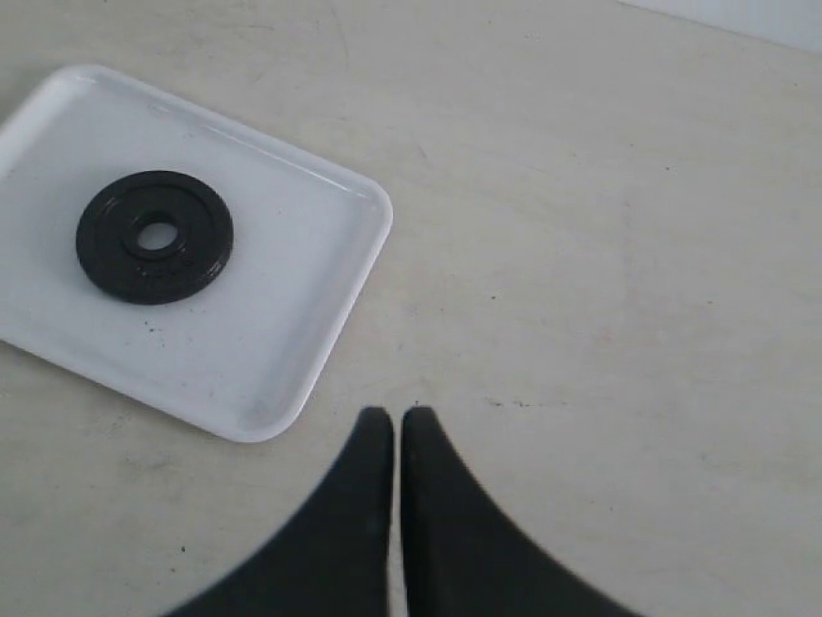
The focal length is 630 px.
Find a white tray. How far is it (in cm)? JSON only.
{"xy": [229, 359], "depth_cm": 37.7}
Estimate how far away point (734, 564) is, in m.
0.365
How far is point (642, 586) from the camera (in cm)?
35.3
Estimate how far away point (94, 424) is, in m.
0.352
